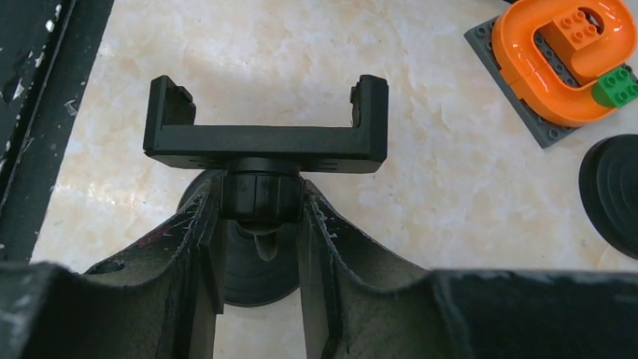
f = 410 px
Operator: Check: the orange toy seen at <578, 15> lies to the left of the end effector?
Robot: no
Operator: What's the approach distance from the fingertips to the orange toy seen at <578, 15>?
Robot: 244 mm
